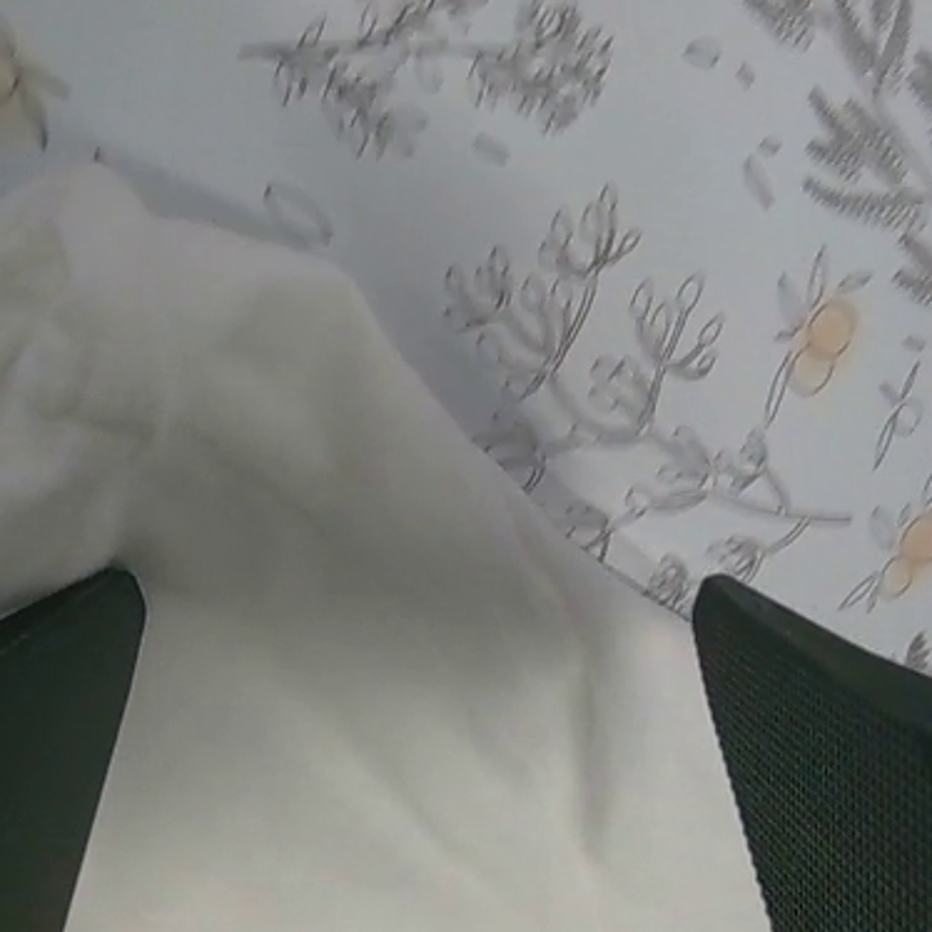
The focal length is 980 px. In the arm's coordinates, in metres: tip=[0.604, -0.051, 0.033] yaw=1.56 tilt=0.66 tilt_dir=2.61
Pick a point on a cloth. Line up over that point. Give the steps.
Cloth: at (417, 813)
Going straight down, the gripper lands at: (392, 575)
Gap right in the image ≈ 0.003 m
Gap up in the image ≈ -0.045 m
Image right, in the arm's axes = (cos(yaw), sin(yaw)) = (cos(1.56), sin(1.56)) = (0.011, 1.000)
Image up, in the arm's axes = (-sin(yaw), cos(yaw)) = (-1.000, 0.011)
Move = gap right × image right + gap up × image up = 0.003 × (0.011, 1.000) + (-0.045) × (-1.000, 0.011) = (0.045, 0.003) m
Goal = tip + move = (0.604, -0.051) + (0.045, 0.003) = (0.649, -0.048) m
Length of the move = √(0.045² + 0.003²) = 0.045 m
Lined up before the move (within 0.02 m)? 0.045 ≥ 0.02, so no
